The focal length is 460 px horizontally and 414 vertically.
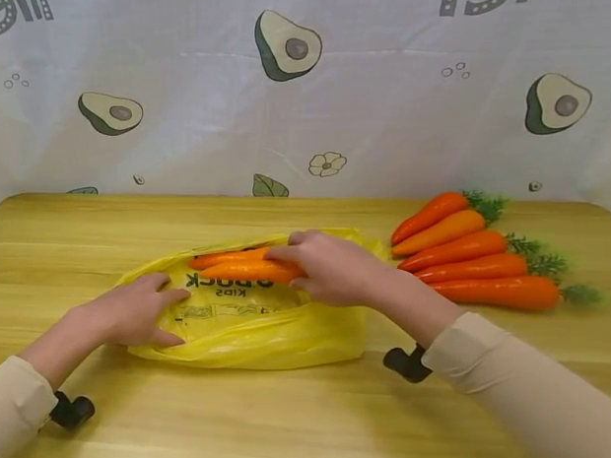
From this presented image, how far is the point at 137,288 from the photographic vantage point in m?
0.522

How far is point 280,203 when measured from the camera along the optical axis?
0.782m

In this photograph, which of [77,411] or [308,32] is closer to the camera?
[77,411]

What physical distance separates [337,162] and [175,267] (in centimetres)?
31.0

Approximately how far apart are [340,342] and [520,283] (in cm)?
24.2

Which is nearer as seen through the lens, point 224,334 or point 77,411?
point 77,411

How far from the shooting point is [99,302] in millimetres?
472

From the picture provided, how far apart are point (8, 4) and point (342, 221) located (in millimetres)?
580

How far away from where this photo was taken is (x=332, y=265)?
1.663ft

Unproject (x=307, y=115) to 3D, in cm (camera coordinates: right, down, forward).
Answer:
(0.3, -18.0, 67.8)

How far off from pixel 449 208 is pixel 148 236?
1.494 feet

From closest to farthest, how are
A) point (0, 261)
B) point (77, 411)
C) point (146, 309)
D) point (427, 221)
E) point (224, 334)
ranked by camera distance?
point (77, 411)
point (146, 309)
point (224, 334)
point (0, 261)
point (427, 221)

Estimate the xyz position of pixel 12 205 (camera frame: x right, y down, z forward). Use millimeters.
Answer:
(-502, -43, 705)

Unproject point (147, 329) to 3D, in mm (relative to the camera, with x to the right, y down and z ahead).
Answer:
(-170, 125, 490)

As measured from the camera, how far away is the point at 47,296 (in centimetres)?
58.3

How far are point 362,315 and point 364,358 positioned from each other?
0.056 metres

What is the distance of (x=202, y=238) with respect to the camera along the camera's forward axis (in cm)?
69.4

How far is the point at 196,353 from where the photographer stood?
519 mm

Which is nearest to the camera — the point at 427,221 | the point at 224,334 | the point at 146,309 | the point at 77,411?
the point at 77,411

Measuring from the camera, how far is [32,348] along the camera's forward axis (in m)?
0.405

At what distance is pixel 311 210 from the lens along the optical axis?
0.775 meters

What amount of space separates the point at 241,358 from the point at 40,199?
1.588 feet

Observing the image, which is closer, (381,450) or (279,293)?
(381,450)
